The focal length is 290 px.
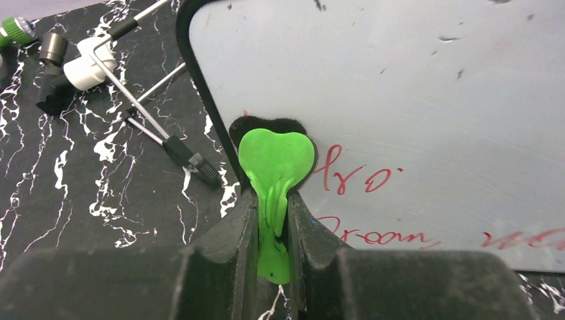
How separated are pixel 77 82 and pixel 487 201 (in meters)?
0.448

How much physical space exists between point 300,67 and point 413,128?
0.196 feet

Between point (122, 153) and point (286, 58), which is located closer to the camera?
point (286, 58)

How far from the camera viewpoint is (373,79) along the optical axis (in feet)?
0.389

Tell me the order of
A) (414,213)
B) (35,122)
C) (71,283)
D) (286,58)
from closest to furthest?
(71,283)
(286,58)
(414,213)
(35,122)

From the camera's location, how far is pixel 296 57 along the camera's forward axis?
116 millimetres

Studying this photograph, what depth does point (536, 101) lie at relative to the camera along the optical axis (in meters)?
0.115

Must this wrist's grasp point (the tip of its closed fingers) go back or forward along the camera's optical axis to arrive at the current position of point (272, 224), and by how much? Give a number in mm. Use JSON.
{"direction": "back", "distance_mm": 23}

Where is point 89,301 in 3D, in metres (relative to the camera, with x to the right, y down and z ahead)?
(-0.020, 0.015, 0.030)

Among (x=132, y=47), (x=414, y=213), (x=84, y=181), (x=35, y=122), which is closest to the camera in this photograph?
(x=414, y=213)

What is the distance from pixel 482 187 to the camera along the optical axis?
154 millimetres

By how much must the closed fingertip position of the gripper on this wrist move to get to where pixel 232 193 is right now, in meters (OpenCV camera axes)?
(-0.043, 0.012, 0.139)

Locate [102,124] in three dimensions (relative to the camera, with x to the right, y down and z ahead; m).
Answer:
(-0.217, -0.048, 0.356)

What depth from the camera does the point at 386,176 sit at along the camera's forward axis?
0.157 m

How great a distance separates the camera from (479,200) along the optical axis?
161 mm

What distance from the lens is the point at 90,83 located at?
0.376 meters

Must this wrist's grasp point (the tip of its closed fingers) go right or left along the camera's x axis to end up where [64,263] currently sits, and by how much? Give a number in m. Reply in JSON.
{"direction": "left", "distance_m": 0.022}

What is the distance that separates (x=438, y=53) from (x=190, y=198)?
24.6 cm

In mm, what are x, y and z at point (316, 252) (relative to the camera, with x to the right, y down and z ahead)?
(10, 23, 73)

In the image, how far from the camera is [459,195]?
0.526 feet

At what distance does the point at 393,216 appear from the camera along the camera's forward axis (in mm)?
182

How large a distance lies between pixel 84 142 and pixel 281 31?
0.330m

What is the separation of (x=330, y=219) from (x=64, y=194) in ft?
0.951

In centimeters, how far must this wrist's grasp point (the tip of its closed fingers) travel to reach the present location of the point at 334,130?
4.6

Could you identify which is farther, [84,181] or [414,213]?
[84,181]

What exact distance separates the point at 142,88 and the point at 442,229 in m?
0.376

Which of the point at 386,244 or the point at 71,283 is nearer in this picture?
the point at 71,283
